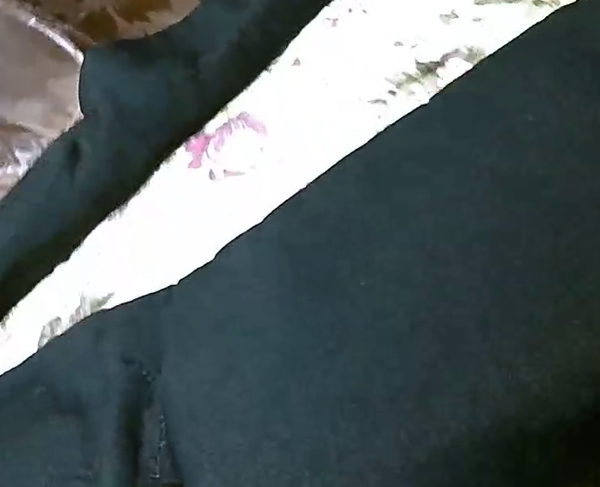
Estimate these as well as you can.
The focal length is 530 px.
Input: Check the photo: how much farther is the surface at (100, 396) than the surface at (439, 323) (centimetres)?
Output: 5.0
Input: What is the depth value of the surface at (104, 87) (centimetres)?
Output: 33.8
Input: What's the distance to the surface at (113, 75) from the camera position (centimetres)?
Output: 34.1
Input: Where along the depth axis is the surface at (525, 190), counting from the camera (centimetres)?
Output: 12.7
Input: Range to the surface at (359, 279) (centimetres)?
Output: 13.8
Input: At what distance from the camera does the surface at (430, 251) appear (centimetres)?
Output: 13.1
